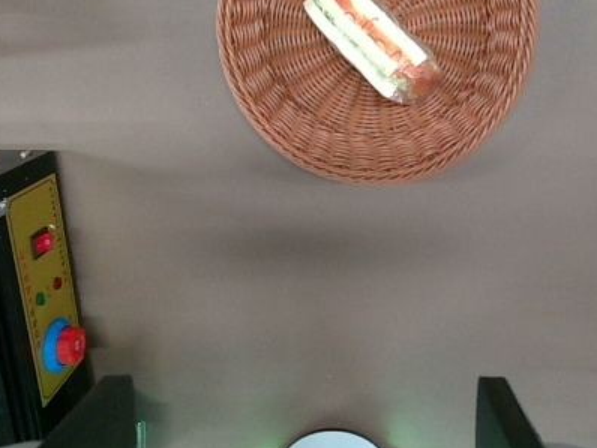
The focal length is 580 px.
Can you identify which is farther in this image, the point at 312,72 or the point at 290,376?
the point at 290,376

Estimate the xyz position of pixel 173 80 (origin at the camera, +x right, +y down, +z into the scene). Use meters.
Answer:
(-0.130, -0.152, 0.620)

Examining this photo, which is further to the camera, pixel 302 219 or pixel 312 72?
pixel 302 219

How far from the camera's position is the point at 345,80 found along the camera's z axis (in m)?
0.588

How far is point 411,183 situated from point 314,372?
0.884 ft

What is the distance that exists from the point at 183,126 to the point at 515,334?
1.488 feet

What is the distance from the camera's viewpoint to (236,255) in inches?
26.97

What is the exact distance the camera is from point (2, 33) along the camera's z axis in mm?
623

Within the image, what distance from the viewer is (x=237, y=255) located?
0.685 metres

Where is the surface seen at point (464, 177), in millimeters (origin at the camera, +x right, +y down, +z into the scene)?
(182, -51, 621)

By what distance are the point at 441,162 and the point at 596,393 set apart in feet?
1.242

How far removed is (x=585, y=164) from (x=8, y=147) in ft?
2.075

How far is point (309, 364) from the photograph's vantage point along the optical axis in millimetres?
727

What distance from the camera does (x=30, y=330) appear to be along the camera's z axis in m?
0.617

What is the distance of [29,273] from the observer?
24.12 inches

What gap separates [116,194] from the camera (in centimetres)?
67.4

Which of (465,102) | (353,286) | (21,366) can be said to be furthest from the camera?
(353,286)

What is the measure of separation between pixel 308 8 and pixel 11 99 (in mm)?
340

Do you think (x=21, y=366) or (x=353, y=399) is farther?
(x=353, y=399)

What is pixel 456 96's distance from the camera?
0.572 m

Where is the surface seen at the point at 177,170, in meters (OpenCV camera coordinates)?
(-0.132, -0.060, 0.655)

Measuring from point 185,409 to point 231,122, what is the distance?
381 millimetres

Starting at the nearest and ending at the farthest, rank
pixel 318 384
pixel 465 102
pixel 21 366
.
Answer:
pixel 465 102 < pixel 21 366 < pixel 318 384
